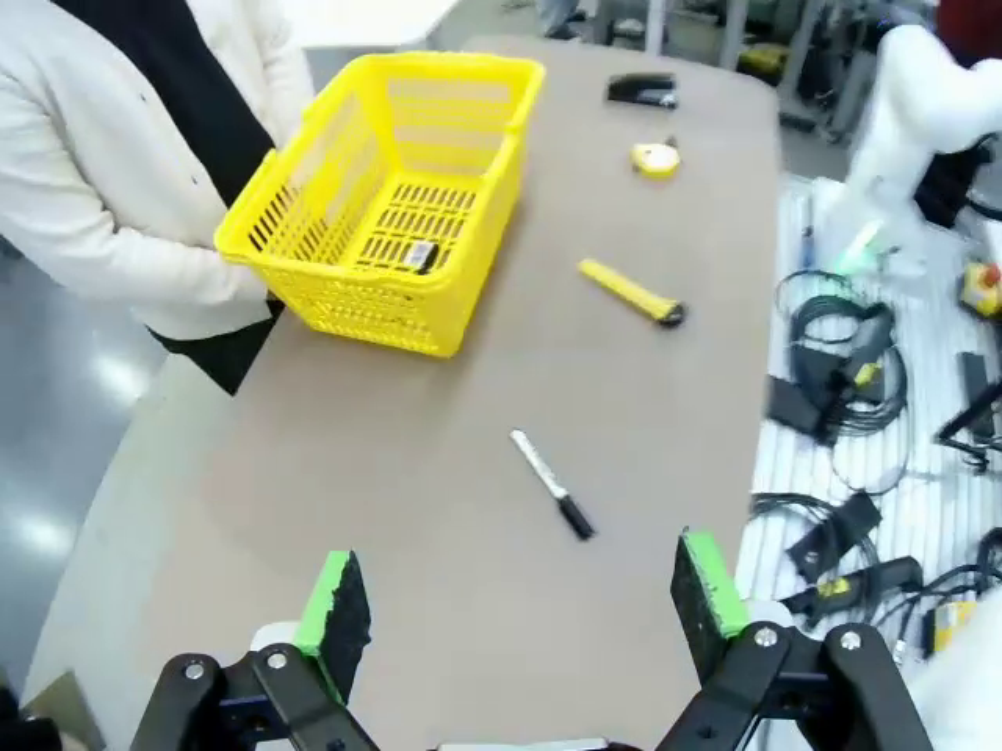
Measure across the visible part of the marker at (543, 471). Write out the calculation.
Real span ≈ 13.8 cm
Edges: (515, 429), (589, 539)
Span in the image = √((589 - 515)² + (539 - 429)²) = 133 px
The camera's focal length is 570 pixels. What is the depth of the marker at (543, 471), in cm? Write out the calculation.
Depth = focal length × real span / span in the image = 570 × 13.8 / 133 = 59.1 cm
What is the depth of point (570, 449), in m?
0.580
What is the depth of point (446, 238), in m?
0.715
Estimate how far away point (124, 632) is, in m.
1.305
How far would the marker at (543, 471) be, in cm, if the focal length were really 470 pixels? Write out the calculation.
Depth = focal length × real span / span in the image = 470 × 13.8 / 133 = 48.8 cm
